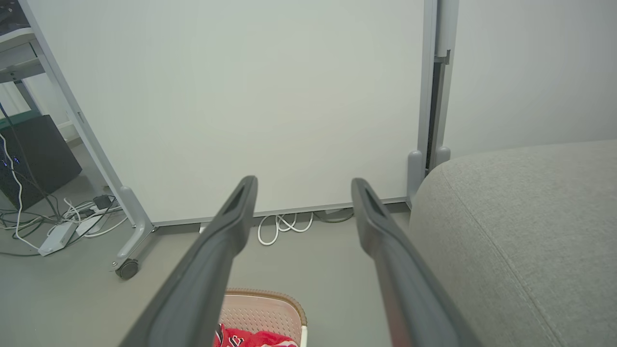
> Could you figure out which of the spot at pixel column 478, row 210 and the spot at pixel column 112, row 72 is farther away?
the spot at pixel column 112, row 72
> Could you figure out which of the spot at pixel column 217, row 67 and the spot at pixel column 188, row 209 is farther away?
the spot at pixel column 188, row 209
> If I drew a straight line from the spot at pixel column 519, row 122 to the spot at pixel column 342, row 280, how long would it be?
64.7 centimetres
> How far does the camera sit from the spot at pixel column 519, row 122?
62.0 centimetres
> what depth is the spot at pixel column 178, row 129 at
67.6 centimetres
